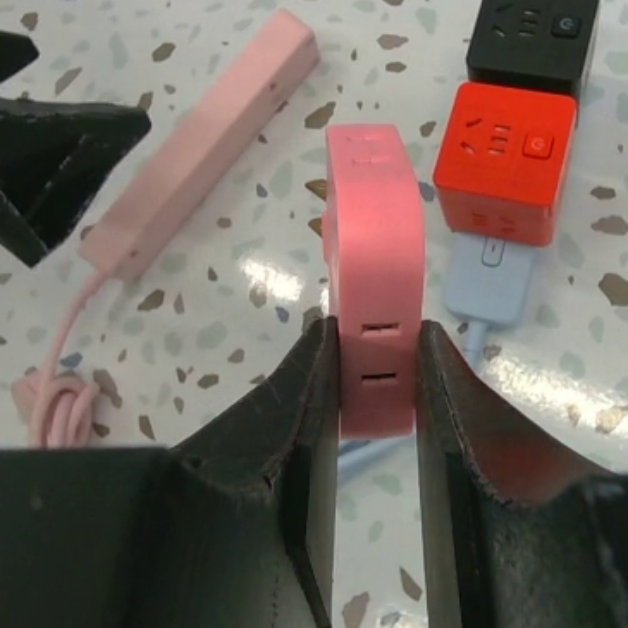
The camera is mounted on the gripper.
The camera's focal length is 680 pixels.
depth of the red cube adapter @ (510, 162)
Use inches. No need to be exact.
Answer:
It's 13 inches away.
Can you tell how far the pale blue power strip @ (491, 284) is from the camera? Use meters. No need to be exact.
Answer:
0.37 meters from the camera.
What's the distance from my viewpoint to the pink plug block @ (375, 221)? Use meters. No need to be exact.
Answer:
I'd estimate 0.12 meters.
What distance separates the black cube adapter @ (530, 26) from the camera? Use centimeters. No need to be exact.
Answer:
34 centimeters or so.
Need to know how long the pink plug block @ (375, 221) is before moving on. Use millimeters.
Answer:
About 67 millimeters, I think.
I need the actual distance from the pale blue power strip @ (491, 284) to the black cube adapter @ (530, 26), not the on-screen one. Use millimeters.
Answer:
Best guess: 135 millimeters.
